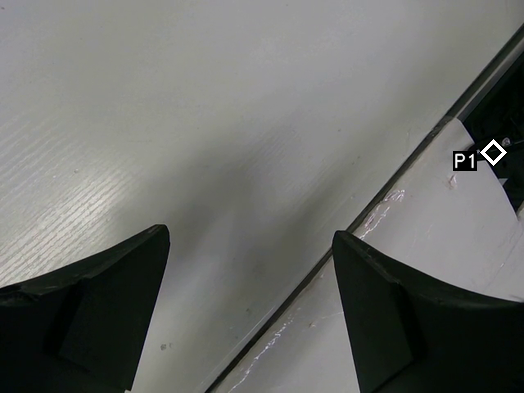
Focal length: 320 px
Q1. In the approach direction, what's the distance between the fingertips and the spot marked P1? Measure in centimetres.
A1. Around 12.7 cm.

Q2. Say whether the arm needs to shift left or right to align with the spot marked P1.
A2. Right.

